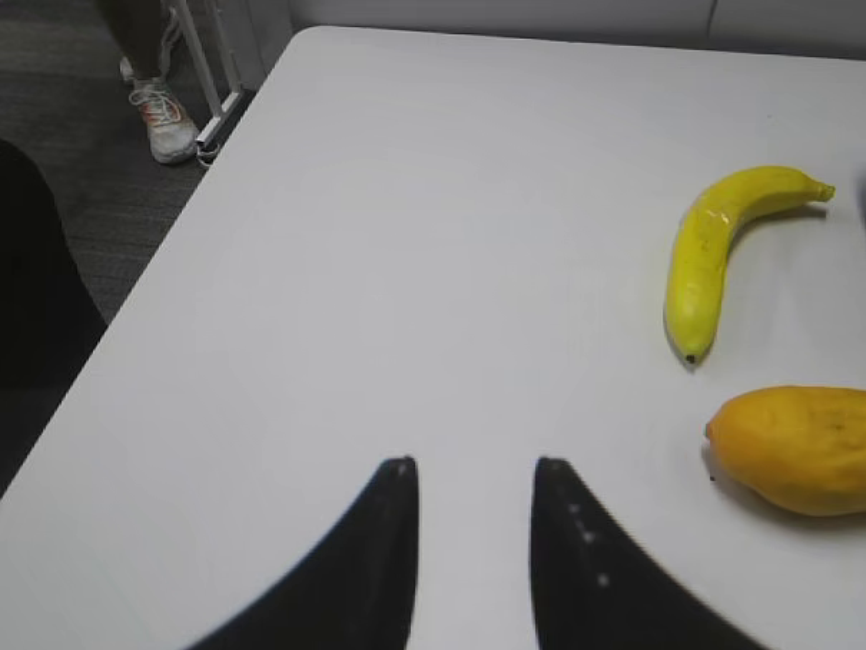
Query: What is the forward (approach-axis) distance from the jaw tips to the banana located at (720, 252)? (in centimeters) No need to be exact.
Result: Something like 29 cm.
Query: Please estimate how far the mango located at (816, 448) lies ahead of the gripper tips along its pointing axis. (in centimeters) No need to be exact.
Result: Around 16 cm forward.
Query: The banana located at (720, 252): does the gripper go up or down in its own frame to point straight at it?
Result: The gripper should go down.
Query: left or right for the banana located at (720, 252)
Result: Should be right.
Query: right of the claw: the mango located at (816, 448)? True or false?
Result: True.
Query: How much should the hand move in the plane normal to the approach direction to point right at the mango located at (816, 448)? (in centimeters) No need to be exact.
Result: You'd move 15 cm right and 8 cm down.
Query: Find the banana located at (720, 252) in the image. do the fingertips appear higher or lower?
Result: The fingertips are lower in the image.
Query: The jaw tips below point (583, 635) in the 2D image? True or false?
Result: False.
